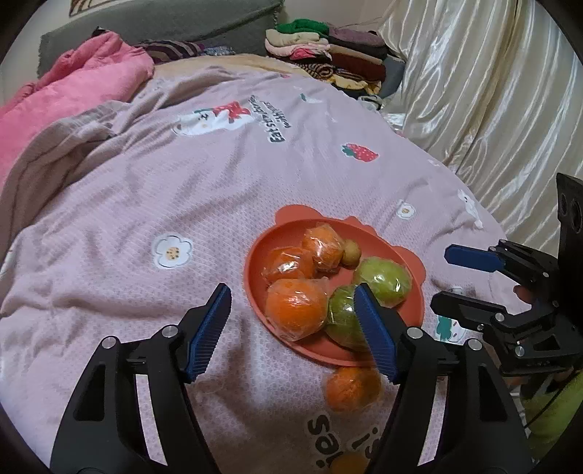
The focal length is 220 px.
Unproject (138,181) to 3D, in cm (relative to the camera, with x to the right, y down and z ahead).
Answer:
(-16.6, -5.7, 19.8)

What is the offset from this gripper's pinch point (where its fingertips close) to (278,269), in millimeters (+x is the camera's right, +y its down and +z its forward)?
(-9, -9, 27)

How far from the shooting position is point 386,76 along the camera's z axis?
1.345 metres

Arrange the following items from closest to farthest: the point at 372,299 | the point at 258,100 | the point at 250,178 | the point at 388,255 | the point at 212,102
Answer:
the point at 372,299
the point at 388,255
the point at 250,178
the point at 212,102
the point at 258,100

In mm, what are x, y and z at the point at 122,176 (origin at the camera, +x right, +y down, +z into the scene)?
(-192, -64, 195)

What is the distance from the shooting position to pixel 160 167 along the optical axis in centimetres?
22.3

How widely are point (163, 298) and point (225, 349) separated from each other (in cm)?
5.5

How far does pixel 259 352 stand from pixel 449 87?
63.82 inches

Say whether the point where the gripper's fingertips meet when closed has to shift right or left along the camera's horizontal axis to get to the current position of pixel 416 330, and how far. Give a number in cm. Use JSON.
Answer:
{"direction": "right", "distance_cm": 4.8}

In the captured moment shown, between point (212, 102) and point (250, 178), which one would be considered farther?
point (212, 102)

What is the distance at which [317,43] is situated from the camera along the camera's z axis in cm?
114.7

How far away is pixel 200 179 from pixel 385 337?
221 mm

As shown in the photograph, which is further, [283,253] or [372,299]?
[283,253]

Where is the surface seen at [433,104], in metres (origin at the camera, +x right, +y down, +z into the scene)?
(0.894, -0.814, 1.030)

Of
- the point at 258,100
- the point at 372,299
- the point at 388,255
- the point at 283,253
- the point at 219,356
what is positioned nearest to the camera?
the point at 372,299

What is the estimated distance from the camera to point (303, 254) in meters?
0.170

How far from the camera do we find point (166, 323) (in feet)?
0.435

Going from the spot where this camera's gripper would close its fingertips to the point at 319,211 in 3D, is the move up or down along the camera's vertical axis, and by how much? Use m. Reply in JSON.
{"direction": "up", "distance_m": 0.058}

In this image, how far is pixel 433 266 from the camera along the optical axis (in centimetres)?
21.5

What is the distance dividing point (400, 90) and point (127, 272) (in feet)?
6.148

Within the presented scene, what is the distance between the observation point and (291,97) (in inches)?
19.88

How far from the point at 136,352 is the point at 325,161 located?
30.6 cm

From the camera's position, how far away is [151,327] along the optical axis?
128mm

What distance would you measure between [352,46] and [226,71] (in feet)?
4.320

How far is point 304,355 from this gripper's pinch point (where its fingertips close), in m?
0.054

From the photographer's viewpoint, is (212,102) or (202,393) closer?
(202,393)

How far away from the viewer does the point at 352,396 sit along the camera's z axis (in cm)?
11.0
